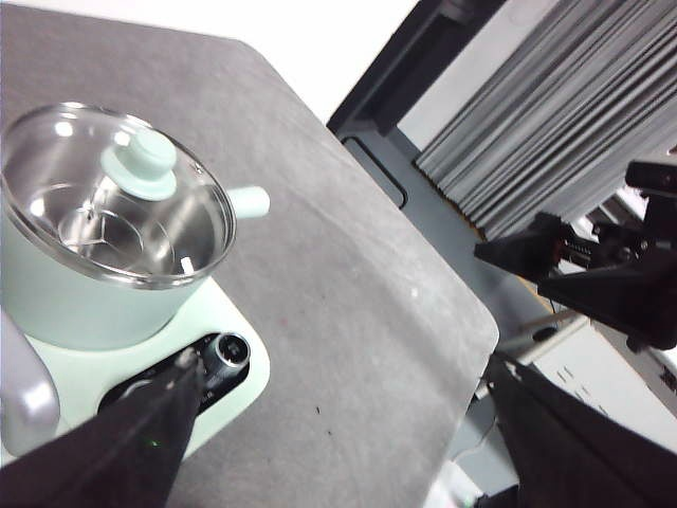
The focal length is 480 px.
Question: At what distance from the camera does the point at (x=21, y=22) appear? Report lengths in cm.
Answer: 58.4

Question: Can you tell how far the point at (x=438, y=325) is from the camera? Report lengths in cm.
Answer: 76.9

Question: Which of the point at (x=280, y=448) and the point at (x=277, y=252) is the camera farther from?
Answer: point at (x=277, y=252)

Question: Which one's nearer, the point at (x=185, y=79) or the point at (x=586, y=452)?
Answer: point at (x=586, y=452)

